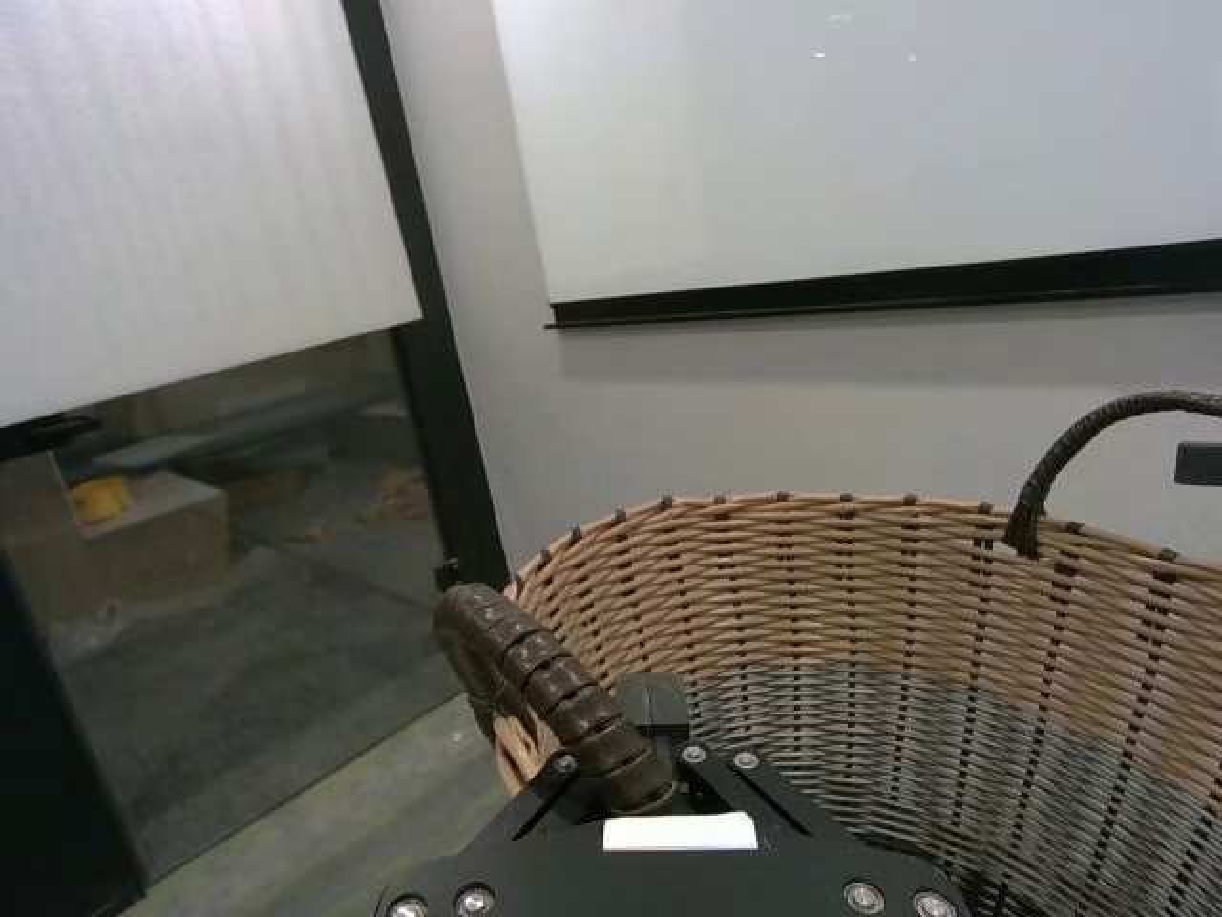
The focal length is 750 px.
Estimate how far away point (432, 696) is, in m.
2.039
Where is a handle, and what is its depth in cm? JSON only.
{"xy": [516, 669], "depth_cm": 13.6}
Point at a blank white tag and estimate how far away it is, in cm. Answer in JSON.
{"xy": [663, 831], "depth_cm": 11.2}
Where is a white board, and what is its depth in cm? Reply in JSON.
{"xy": [711, 142], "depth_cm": 132.0}
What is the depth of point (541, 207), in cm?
170.6
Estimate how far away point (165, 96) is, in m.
1.426
